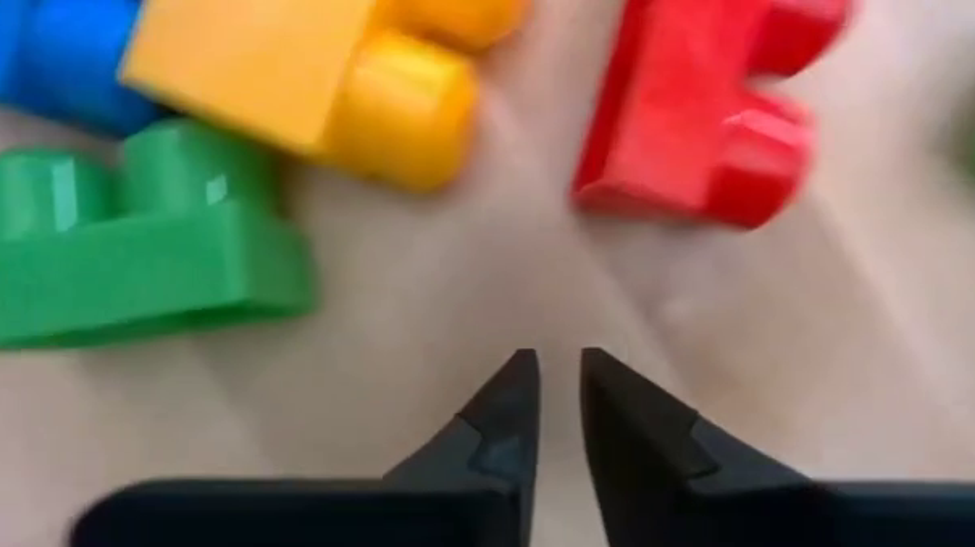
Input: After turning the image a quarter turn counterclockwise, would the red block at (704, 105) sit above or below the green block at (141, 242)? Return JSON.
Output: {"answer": "above"}
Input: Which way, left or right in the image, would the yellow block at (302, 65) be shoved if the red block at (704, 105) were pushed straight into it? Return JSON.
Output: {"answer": "left"}
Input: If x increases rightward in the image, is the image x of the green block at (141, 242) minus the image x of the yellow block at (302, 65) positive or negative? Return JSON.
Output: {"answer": "negative"}
